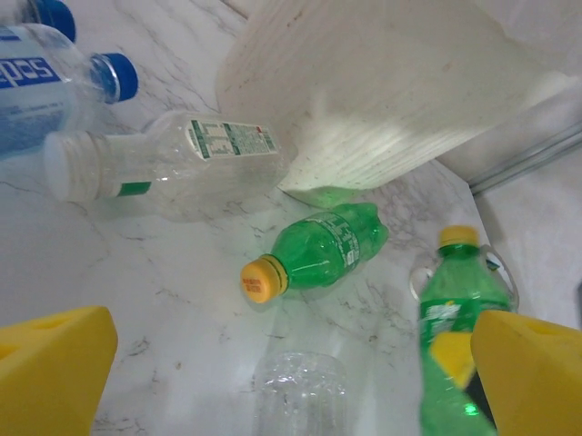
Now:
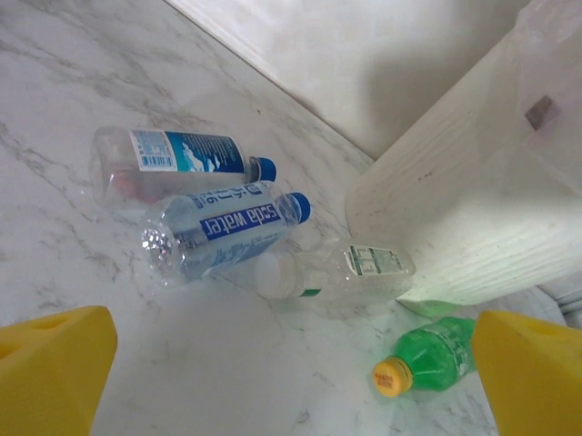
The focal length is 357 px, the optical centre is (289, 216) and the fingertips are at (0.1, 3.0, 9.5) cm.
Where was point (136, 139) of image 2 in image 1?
out of view
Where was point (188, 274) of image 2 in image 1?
out of view
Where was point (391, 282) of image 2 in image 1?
[258, 165]
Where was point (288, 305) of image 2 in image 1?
[116, 210]
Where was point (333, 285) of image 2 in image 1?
[168, 175]
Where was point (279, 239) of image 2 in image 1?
[73, 115]
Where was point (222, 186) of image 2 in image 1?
out of view
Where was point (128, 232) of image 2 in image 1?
out of view
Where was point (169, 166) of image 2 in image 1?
out of view
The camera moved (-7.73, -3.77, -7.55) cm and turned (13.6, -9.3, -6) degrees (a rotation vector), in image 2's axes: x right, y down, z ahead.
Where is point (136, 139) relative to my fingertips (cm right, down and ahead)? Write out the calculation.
In image 1: out of view, so can't triangulate
Depth by eye ≈ 25.8 cm
Right of the camera = (x − centre x) × depth / focal length = (136 − 289) × 25.8 / 357 = -11.1 cm
Down from the camera = (y − centre y) × depth / focal length = (139 − 216) × 25.8 / 357 = -5.6 cm
Offset = (right, down, depth) − fingertips = (-11.1, -5.6, 25.8) − (0.1, 3.0, 9.5) = (-11.2, -8.6, 16.3) cm
Is that point where the fingertips would close? no
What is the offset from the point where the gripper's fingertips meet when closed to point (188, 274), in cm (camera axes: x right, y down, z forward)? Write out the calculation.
In image 1: out of view, so can't triangulate
Depth by eye ≈ 24.7 cm
Right of the camera = (x − centre x) × depth / focal length = (188 − 289) × 24.7 / 357 = -7.0 cm
Down from the camera = (y − centre y) × depth / focal length = (274 − 216) × 24.7 / 357 = 4.0 cm
Offset = (right, down, depth) − fingertips = (-7.0, 4.0, 24.7) − (0.1, 3.0, 9.5) = (-7.1, 1.0, 15.2) cm
Is that point where the fingertips would close? no
